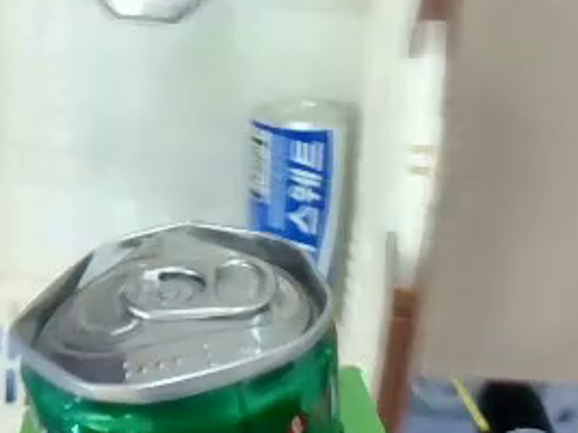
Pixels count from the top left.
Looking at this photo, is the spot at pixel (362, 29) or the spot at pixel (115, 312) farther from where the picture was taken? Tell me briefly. It would be the spot at pixel (362, 29).
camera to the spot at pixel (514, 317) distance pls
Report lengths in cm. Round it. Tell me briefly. Roughly 49 cm.
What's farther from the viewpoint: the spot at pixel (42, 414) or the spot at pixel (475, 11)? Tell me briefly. The spot at pixel (475, 11) is more distant.
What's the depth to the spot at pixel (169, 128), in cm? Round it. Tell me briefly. About 46 cm from the camera.
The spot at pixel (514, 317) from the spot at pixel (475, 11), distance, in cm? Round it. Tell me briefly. Straight line: 19 cm.
